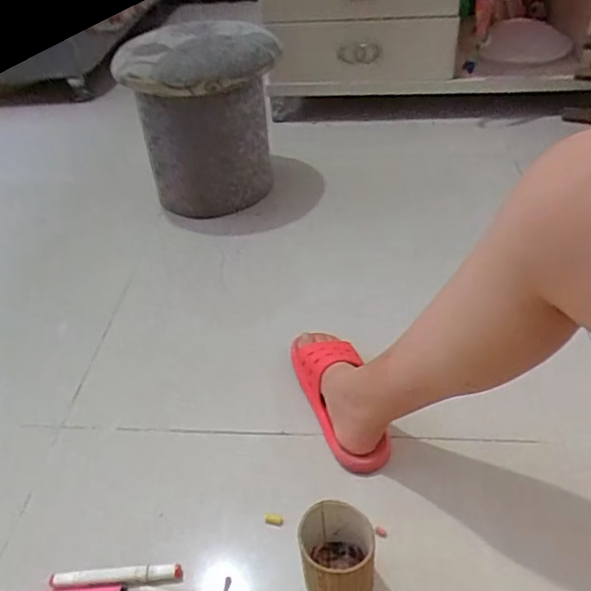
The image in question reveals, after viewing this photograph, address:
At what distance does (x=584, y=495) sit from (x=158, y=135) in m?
0.96

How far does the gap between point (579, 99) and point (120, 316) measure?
55.25 inches

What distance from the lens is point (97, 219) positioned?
1.40m

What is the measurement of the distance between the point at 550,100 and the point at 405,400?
4.501 feet

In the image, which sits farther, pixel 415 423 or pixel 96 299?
pixel 96 299

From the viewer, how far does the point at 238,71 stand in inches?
39.65

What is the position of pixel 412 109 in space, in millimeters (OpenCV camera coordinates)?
(348, -553, 1653)

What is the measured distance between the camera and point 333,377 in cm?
73.9

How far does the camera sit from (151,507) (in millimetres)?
731

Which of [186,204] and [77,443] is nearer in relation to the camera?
[77,443]

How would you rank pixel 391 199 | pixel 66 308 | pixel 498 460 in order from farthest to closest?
pixel 391 199, pixel 66 308, pixel 498 460

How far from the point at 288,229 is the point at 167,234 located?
0.26 meters

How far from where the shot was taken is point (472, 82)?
159.9cm

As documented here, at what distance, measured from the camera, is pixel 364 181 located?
1.39 metres

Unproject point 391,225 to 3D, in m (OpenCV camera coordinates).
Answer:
(0.247, -0.181, 1.436)

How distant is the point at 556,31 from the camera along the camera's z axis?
5.859 feet

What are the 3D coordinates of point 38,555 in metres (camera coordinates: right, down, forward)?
(-0.321, 0.324, 0.694)

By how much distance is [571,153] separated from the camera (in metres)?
0.42

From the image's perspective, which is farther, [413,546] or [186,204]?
[186,204]

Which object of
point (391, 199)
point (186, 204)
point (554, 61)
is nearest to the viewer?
point (186, 204)

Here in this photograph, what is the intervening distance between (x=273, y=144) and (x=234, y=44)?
0.72m

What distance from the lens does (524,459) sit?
74.7 cm

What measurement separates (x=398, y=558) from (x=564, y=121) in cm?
146.1
